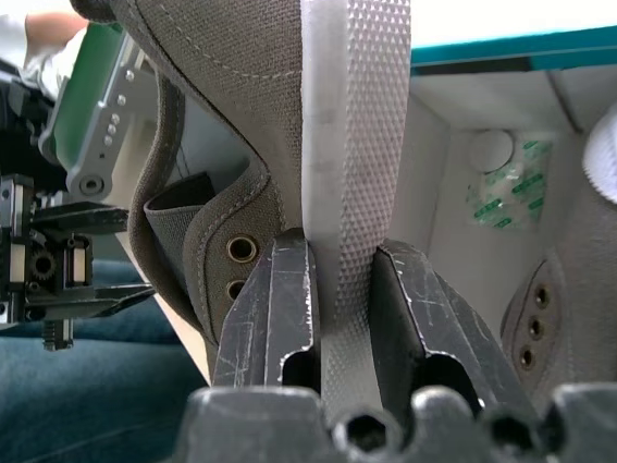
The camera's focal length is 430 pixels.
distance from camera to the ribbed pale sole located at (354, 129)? The ribbed pale sole located at (354, 129) appears at a camera distance of 7.8 centimetres.
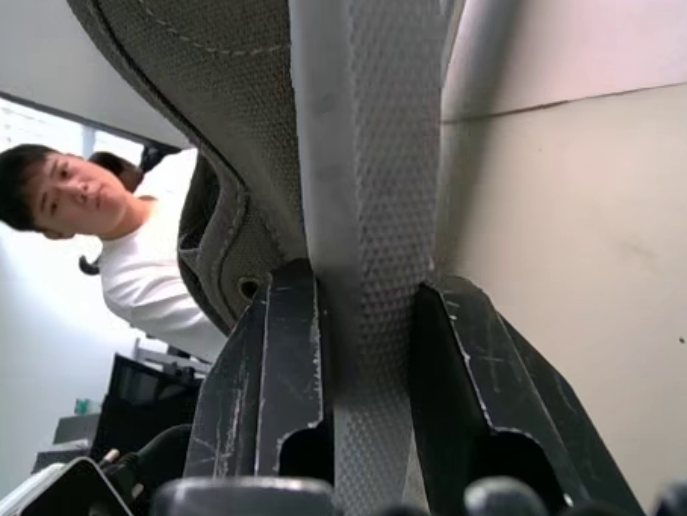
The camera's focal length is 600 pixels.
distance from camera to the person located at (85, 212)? The person located at (85, 212) appears at a camera distance of 103.7 centimetres.
